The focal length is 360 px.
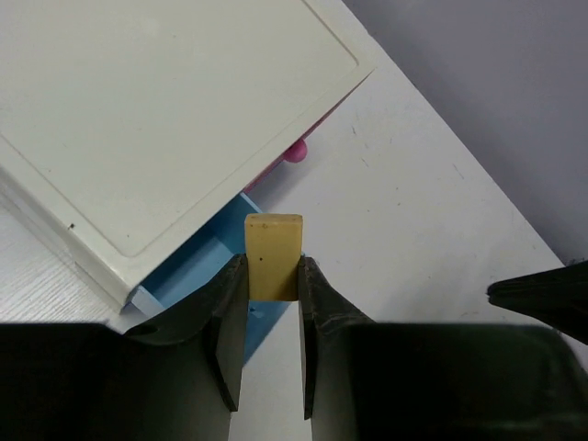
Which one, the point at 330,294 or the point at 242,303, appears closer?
the point at 330,294

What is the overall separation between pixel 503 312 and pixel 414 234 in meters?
0.173

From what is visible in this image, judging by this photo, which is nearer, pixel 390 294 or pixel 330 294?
pixel 330 294

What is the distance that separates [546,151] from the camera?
53.5 cm

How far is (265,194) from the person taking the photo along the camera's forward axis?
1.256 feet

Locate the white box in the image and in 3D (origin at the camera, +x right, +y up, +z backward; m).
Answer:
(165, 110), at (-0.063, 0.059, -0.188)

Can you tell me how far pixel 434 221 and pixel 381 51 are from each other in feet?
0.882

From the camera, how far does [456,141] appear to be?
55.4 cm

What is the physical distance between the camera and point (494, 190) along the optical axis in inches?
22.05

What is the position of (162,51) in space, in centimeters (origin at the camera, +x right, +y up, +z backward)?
(-6.9, 9.5, -19.8)

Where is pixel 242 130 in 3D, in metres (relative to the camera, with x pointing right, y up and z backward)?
(-0.025, 0.053, -0.204)

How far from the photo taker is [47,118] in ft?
0.531

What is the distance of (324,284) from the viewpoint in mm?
109

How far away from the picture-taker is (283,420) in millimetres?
322

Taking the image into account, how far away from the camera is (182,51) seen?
203 millimetres

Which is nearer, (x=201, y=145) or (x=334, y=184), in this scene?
(x=201, y=145)

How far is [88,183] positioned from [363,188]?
0.338 m

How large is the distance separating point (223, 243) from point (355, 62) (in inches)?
6.44
